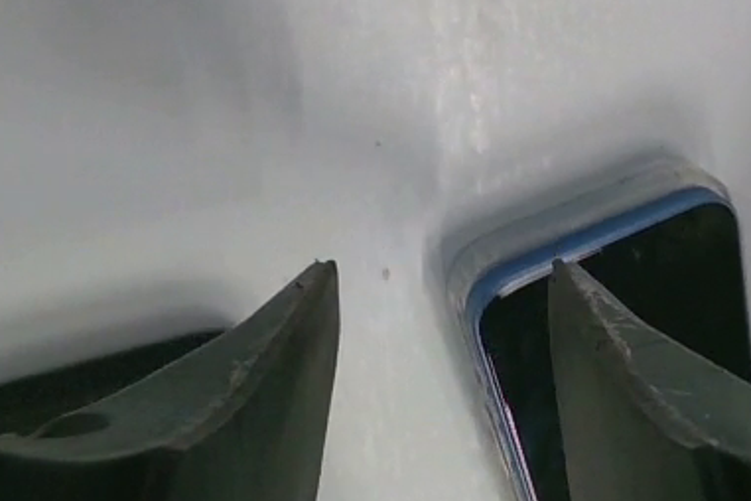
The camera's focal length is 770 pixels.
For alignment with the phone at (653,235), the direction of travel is right.
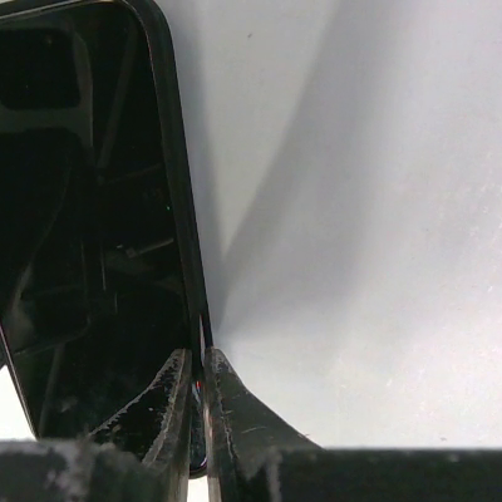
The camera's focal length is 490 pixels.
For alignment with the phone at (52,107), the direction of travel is left.
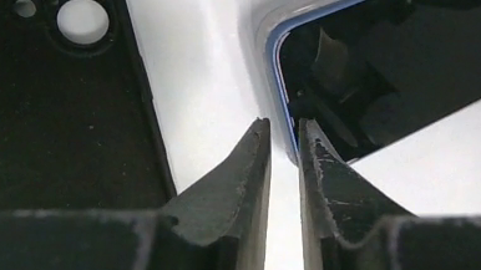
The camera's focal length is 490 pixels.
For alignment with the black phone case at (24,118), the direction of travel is left.
